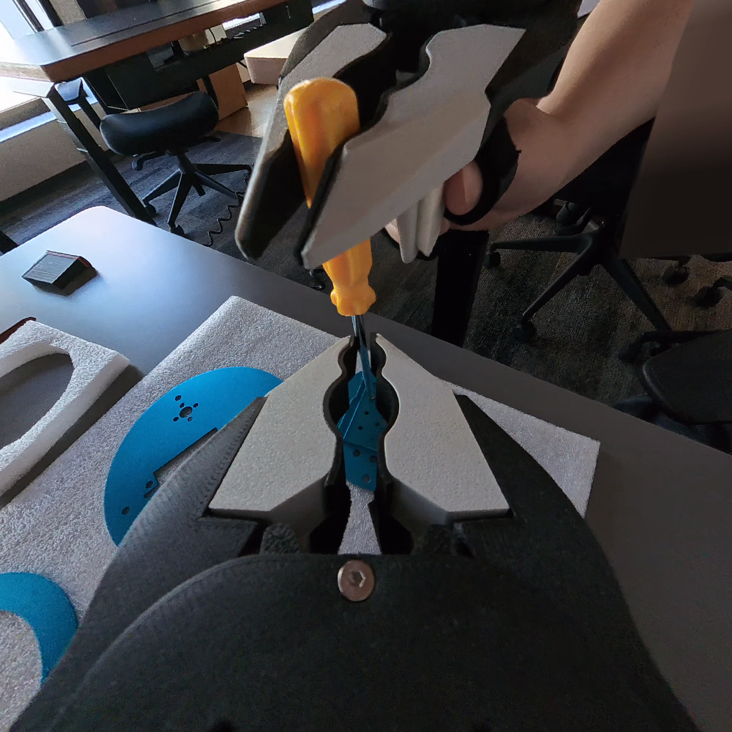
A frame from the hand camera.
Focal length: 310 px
Which lies at the greater depth: the point at x=69, y=21 or the point at x=419, y=337? The point at x=69, y=21
What depth does the camera see the point at x=530, y=344 at? (Unit: centimeters) Approx. 104.1 cm
what is distance between the point at x=145, y=403 and the point at x=69, y=21
(Unit: centimeters) Approx. 220.8 cm
How far back from the lens is the point at x=183, y=731? (Unit: centimeters) Approx. 3.7 cm
How far does the point at x=442, y=420 lie from the point of view of this shot? (Unit: centimeters) Approx. 8.7 cm
Give the depth of the point at x=21, y=551 relative to the camera. (Unit: centimeters) Approx. 16.7 cm
